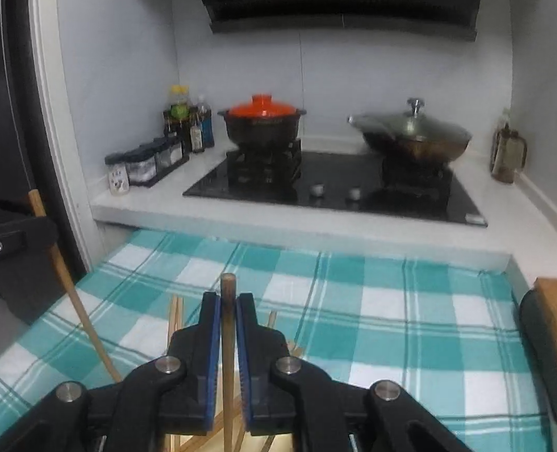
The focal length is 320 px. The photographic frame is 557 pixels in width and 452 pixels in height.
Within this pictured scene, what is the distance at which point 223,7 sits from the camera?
83.0cm

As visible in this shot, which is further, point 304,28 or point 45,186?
point 304,28

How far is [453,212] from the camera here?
67.6 centimetres

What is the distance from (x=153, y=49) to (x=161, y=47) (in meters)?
0.06

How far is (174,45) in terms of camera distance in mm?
1022

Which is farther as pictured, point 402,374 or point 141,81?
point 141,81

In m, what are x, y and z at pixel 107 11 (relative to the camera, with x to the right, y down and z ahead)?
(-0.460, -0.618, 0.664)

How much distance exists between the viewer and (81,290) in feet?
1.75

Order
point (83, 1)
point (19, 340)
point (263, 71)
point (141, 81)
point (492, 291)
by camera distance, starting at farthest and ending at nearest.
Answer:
point (263, 71)
point (141, 81)
point (83, 1)
point (492, 291)
point (19, 340)

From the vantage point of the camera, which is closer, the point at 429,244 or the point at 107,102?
the point at 429,244

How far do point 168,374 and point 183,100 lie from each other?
44.64 inches

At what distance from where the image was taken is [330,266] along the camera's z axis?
609mm

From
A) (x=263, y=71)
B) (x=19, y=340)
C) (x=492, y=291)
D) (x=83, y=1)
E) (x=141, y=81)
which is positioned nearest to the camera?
(x=19, y=340)

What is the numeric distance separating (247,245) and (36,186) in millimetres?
607

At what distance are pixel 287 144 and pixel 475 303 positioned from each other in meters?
0.61

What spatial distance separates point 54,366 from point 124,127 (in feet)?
2.35

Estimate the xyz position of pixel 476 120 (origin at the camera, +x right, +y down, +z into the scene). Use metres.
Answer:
(0.709, -0.352, 0.927)

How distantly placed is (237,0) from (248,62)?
0.842ft

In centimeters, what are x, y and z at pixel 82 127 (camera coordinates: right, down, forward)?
(-49.5, -25.4, 68.2)

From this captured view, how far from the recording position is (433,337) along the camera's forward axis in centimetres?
44.7

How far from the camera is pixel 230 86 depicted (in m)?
1.09

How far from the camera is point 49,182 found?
0.67 metres

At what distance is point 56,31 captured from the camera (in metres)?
0.51
